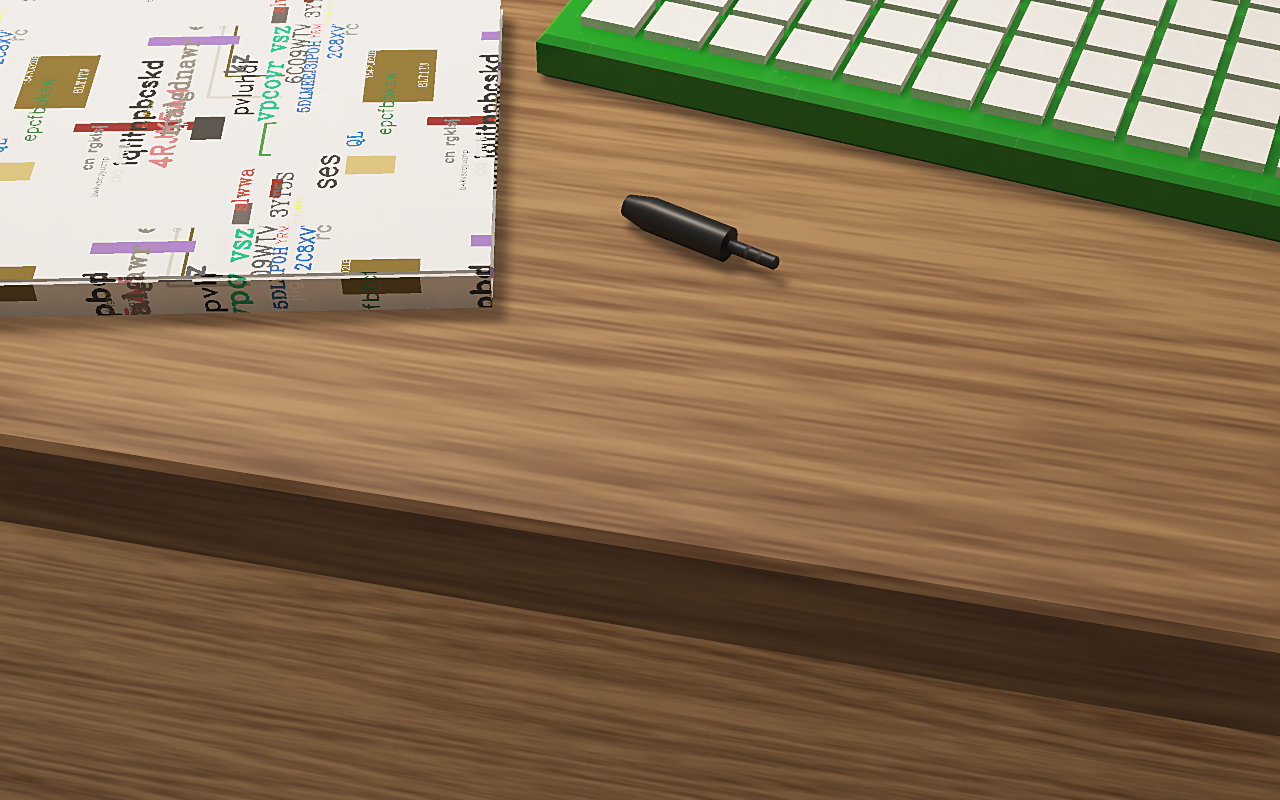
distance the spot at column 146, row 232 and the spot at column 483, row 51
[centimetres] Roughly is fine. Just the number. 11
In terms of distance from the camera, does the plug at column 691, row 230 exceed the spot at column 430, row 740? No.
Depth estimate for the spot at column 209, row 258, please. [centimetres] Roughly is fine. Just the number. 48
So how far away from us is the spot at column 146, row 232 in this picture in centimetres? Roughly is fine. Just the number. 49
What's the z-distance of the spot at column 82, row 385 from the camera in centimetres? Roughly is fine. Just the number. 46
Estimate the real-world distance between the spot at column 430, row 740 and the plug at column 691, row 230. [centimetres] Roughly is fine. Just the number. 90
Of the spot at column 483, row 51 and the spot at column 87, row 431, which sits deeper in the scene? spot at column 483, row 51
